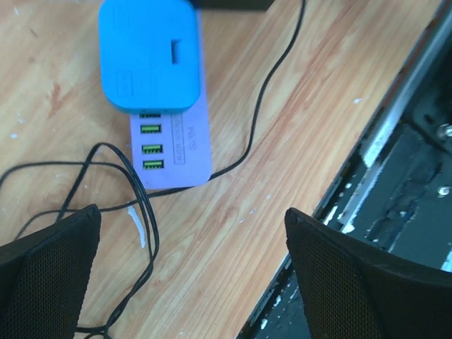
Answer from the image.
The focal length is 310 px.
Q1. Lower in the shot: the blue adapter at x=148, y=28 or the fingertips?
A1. the fingertips

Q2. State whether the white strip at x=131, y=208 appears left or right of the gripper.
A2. left

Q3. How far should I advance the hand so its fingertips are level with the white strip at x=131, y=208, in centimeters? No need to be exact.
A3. 4

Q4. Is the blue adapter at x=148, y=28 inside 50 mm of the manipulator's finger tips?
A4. nope

